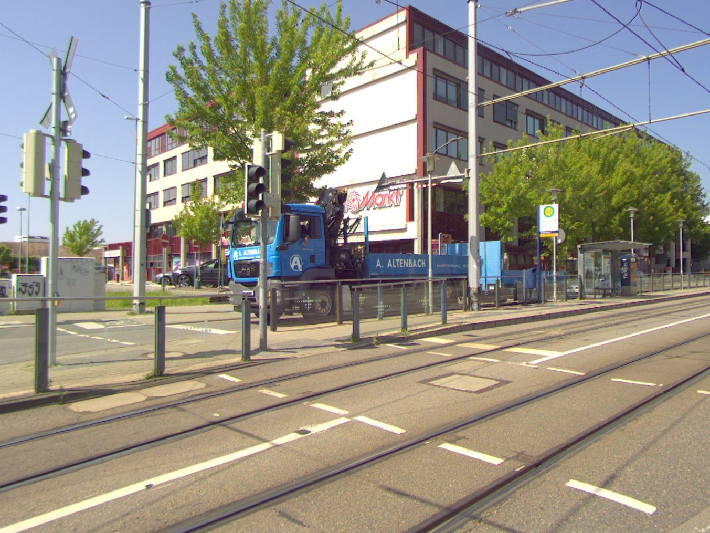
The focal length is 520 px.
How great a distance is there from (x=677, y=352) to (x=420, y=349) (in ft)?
13.7

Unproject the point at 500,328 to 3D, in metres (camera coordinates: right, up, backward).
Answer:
(3.30, -1.35, -11.87)

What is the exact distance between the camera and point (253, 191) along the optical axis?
8.73 m

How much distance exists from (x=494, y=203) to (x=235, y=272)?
62.2ft

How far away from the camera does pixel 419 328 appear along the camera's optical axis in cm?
1111

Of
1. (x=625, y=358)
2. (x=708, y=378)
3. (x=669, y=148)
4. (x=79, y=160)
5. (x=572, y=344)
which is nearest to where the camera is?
(x=708, y=378)

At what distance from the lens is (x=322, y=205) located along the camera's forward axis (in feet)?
45.7

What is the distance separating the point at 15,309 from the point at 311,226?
28.9 ft

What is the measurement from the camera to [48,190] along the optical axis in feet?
24.0

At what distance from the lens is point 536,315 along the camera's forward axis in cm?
1469

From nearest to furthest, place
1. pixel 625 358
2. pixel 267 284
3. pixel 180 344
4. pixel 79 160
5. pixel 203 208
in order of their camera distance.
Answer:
1. pixel 79 160
2. pixel 625 358
3. pixel 180 344
4. pixel 267 284
5. pixel 203 208

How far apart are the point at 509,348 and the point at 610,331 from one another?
354cm

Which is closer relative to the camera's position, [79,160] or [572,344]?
[79,160]

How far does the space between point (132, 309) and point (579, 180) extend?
2642 cm

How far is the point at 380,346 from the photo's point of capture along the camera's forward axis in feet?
30.2

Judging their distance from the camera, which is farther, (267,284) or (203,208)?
(203,208)

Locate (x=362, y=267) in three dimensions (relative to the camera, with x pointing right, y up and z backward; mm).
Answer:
(201, -31, -14849)

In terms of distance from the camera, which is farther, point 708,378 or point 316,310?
point 316,310

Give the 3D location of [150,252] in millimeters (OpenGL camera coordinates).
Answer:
(-27894, 1771, -69557)

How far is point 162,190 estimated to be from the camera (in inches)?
2446

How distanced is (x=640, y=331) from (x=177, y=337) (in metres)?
9.67

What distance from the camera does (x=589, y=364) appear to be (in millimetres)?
7646

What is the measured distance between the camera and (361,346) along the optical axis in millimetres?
9231
